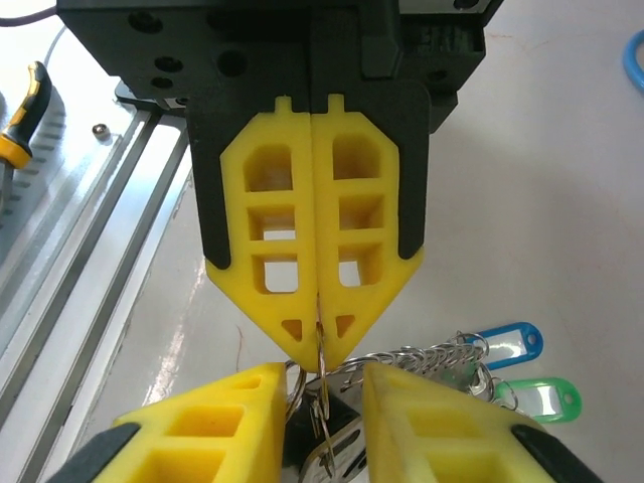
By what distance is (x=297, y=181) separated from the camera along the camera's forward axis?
0.088 metres

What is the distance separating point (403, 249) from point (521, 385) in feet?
0.569

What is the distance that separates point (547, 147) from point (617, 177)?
0.053 metres

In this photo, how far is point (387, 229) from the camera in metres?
0.092

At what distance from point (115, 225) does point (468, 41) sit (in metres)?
0.232

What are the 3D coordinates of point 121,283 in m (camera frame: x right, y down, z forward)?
(-0.120, 0.025, 0.237)

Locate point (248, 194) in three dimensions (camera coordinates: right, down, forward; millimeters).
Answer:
(-16, -10, 88)

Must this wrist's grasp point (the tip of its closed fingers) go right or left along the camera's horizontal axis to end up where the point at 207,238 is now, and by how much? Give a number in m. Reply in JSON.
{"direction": "left", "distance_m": 0.027}

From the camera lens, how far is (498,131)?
306 mm

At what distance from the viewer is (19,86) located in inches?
12.00

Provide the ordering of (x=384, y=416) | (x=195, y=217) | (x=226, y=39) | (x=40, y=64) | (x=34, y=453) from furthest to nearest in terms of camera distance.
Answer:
(x=40, y=64), (x=195, y=217), (x=34, y=453), (x=226, y=39), (x=384, y=416)

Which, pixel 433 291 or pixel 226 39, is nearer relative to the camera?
pixel 226 39

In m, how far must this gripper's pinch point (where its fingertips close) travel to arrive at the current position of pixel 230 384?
0.025

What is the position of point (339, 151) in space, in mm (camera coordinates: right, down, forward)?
(5, -21, 92)

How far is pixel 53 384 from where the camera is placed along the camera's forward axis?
0.209 m

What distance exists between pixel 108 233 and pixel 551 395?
0.921 feet

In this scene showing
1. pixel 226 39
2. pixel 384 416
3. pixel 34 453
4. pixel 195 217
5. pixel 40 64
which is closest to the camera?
pixel 384 416

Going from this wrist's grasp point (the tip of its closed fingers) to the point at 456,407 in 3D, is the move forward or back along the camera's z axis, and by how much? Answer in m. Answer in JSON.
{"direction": "back", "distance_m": 0.024}

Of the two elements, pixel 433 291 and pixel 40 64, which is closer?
pixel 433 291

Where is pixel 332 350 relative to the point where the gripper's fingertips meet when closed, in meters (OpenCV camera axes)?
(0.002, -0.007, 0.002)

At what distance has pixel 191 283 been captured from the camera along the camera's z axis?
238mm

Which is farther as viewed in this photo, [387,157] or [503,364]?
[503,364]

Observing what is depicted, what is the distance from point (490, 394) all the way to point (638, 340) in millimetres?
104

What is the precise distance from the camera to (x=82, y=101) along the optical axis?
302 millimetres

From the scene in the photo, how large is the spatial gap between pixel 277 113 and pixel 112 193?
22.2 cm

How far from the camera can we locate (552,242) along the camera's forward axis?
0.859ft

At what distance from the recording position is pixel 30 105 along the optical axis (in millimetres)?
274
